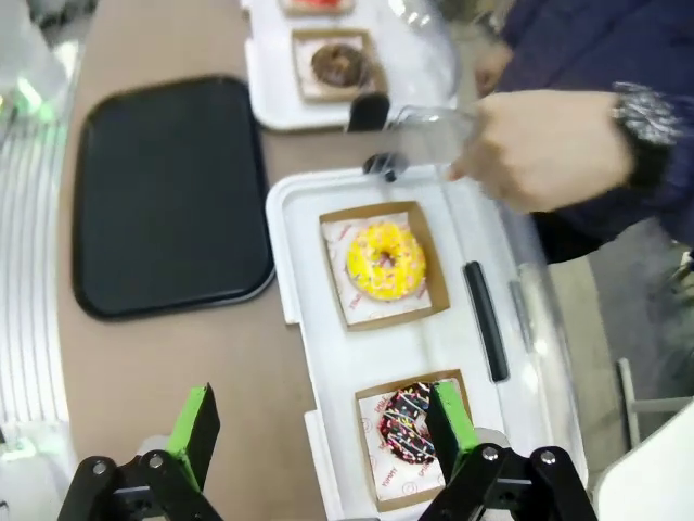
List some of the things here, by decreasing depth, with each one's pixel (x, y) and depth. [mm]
1. white plastic tray: [414, 71]; 590 mm
2. chocolate donut: [341, 65]; 535 mm
3. brown cardboard box: [328, 93]; 518 mm
4. white plastic tray: [458, 329]; 478 mm
5. black tray: [171, 181]; 468 mm
6. brown cardboard box: [435, 282]; 466 mm
7. yellow donut: [386, 262]; 462 mm
8. chocolate donut: [401, 426]; 395 mm

